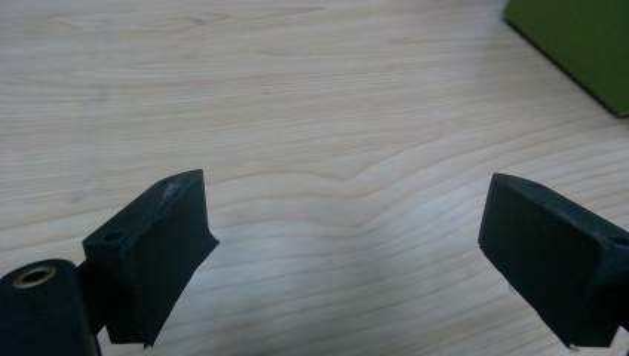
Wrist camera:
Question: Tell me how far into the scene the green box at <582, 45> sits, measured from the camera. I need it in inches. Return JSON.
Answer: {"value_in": 7.9}

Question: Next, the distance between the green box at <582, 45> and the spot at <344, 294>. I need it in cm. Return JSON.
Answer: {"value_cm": 21.5}

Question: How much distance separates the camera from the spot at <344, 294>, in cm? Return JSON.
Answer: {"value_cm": 12.5}

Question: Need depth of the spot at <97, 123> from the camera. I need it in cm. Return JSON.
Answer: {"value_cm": 16.9}

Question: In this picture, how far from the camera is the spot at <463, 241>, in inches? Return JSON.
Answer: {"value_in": 5.6}

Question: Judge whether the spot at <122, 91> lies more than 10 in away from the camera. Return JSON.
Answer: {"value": false}

